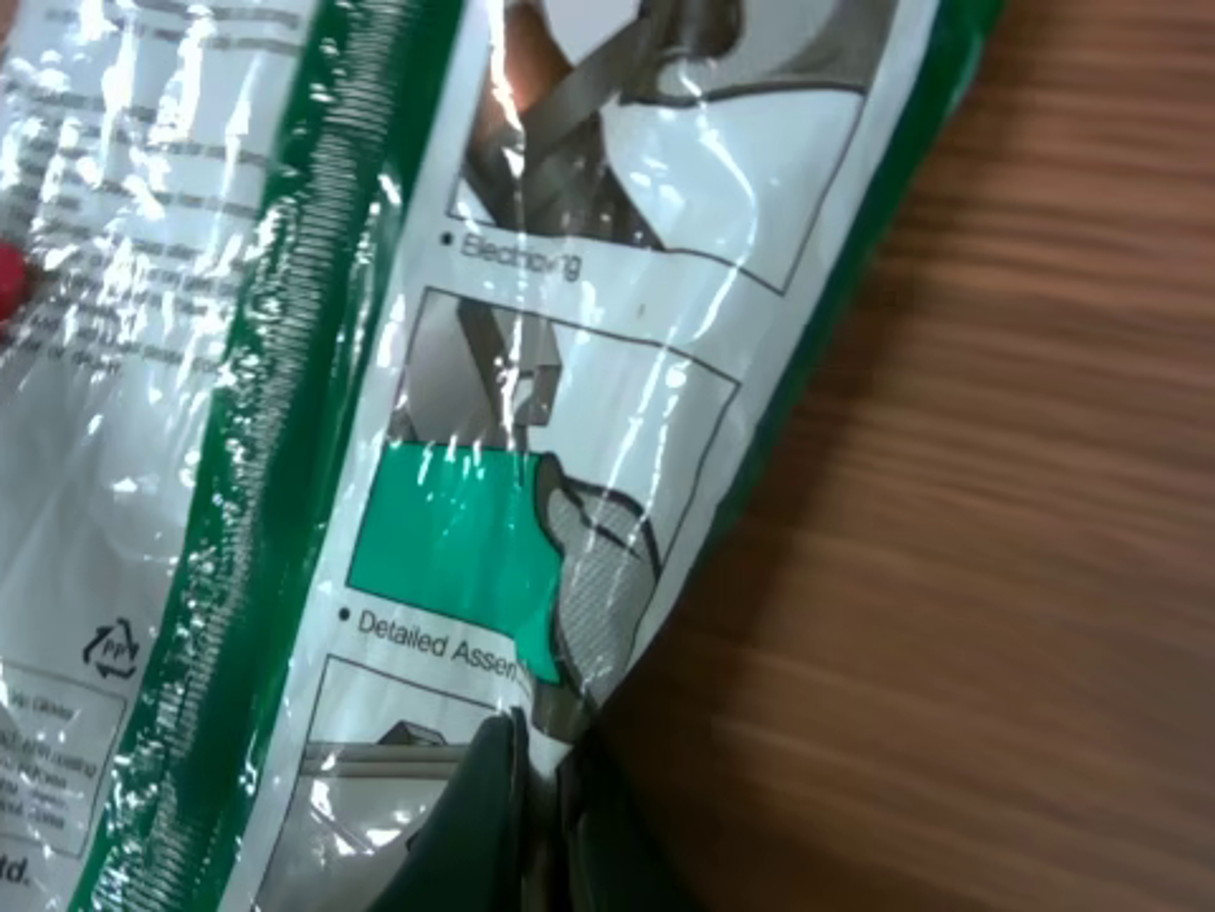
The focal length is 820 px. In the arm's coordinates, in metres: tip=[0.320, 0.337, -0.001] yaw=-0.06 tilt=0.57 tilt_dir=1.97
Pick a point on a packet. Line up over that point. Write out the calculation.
Packet: at (444, 239)
Where the gripper would land: (559, 736)
Offset right in the image ≈ -0.011 m
Offset up in the image ≈ 0.060 m
Image right, in the arm's axes = (cos(yaw), sin(yaw)) = (cos(-0.06), sin(-0.06)) = (0.998, -0.060)
Image up, in the arm's axes = (-sin(yaw), cos(yaw)) = (0.060, 0.998)
Move = offset right * image right + offset up * image up = -0.011 * (0.998, -0.060) + 0.060 * (0.060, 0.998) = (-0.007, 0.061) m
Target = tip + move = (0.320, 0.337) + (-0.007, 0.061) = (0.313, 0.398) m
Distance to move = sqrt((-0.007)^2 + 0.061^2) = 0.061 m
Lined up before the move (within 0.02 m)? 0.061 >= 0.02, so no
